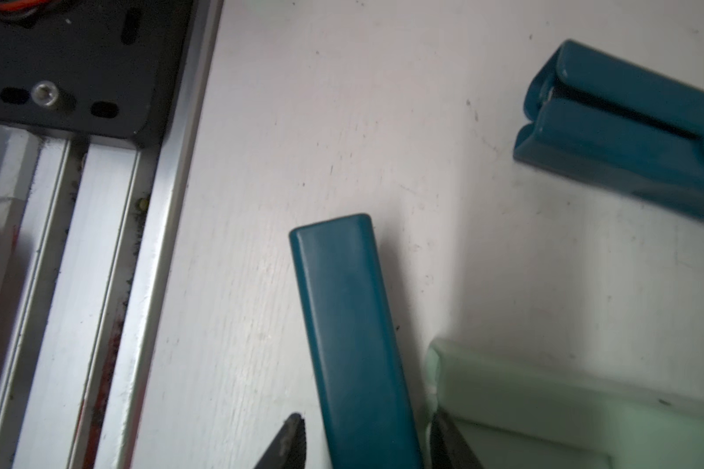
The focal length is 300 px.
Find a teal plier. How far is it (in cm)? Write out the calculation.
Pixel: (349, 319)
Opposite edges: (317, 386), (402, 368)
Size in pixels = √((402 - 317)² + (386 - 368)²) = 87 px
True size ≈ 2.5 cm
Depth = focal length × true size / size in pixels = 300 × 2.5 / 87 = 8.6 cm
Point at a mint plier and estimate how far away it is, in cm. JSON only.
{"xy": [586, 434], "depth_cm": 9.0}
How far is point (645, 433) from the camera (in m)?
0.090
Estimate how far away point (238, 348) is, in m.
0.117
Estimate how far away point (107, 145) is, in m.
0.121
